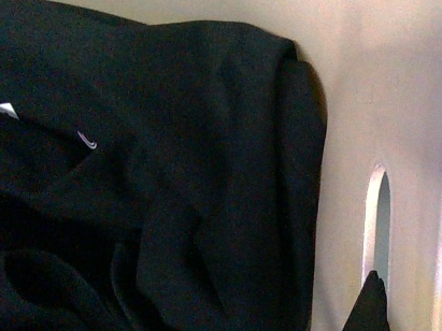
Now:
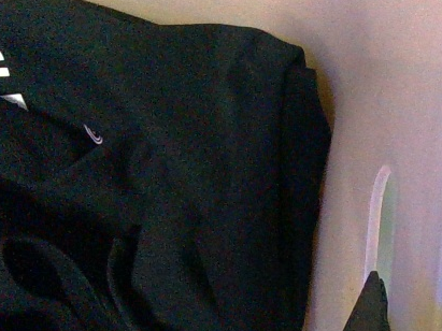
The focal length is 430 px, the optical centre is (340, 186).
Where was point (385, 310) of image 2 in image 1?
on the gripper
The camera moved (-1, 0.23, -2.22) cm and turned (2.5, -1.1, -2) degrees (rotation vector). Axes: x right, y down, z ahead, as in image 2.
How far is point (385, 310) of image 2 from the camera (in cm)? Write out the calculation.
In image 1: it moves with the camera, so can't triangulate
Depth by eye ≈ 8.1 cm
